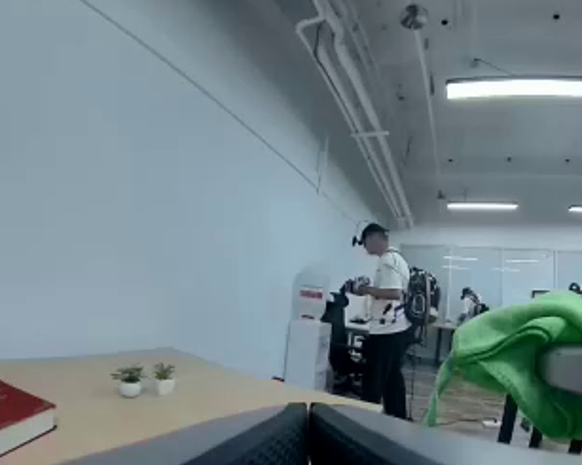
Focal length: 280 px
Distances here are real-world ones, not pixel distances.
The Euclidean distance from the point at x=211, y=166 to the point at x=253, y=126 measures 0.6 m.
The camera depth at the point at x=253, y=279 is 2.0 m.
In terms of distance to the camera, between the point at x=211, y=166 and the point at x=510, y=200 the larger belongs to the point at x=510, y=200.
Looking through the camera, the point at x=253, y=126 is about 2.0 m away.
